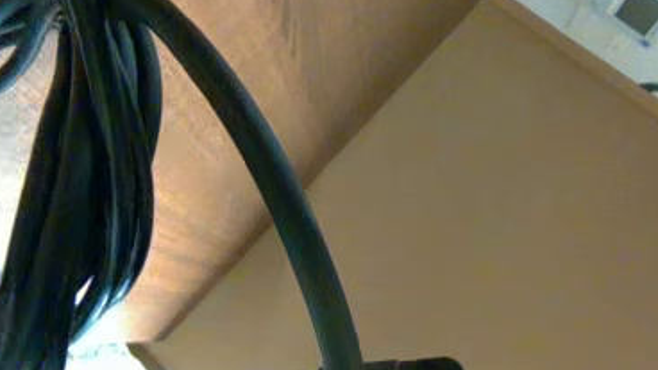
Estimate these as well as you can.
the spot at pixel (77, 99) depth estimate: 0.114 m
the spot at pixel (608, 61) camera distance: 0.915 m
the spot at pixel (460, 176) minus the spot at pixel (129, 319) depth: 0.201 m
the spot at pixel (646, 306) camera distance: 0.838 m
